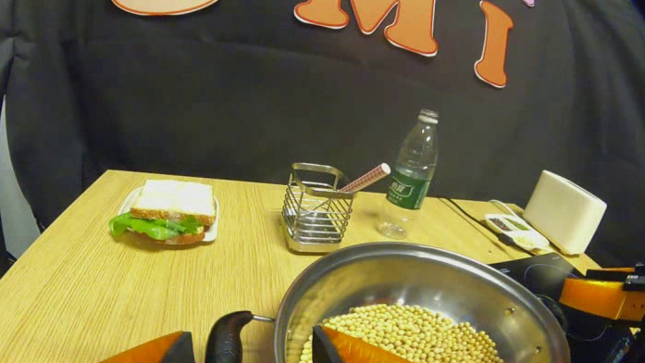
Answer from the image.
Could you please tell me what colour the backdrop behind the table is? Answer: The backdrop is black.
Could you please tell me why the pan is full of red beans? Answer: The beans in the pan are actually pale yellow, not red.
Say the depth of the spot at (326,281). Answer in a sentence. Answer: The estimated depth of the spot at (326,281) from the camera is 246mm.
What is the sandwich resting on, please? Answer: A small white plate
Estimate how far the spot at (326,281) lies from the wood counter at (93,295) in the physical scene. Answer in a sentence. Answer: The distance from the wood counter at (93,295) to the spot at (326,281) is 219mm.
